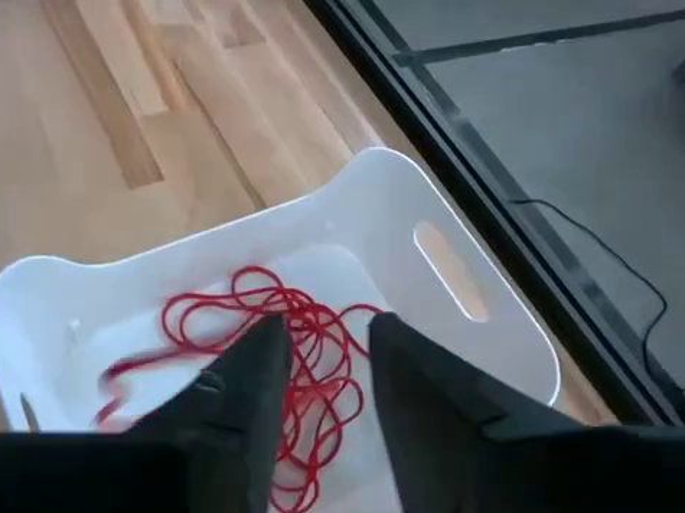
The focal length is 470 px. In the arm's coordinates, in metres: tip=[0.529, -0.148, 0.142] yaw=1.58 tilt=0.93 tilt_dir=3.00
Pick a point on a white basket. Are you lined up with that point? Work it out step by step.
White basket: pixel (69, 311)
Going straight down, the gripper lands at: (255, 446)
Gap right in the image ≈ -0.089 m
Gap up in the image ≈ 0.044 m
Image right, in the arm's axes = (cos(yaw), sin(yaw)) = (cos(1.58), sin(1.58)) = (-0.009, 1.000)
Image up, in the arm's axes = (-sin(yaw), cos(yaw)) = (-1.000, -0.009)
Move = gap right × image right + gap up × image up = -0.089 × (-0.009, 1.000) + 0.044 × (-1.000, -0.009) = (-0.043, -0.089) m
Goal = tip + move = (0.529, -0.148) + (-0.043, -0.089) = (0.486, -0.237) m
Length of the move = √((-0.043)² + (-0.089)²) = 0.099 m
Lined up (within 0.02 m)? 0.099 ≥ 0.02, so no
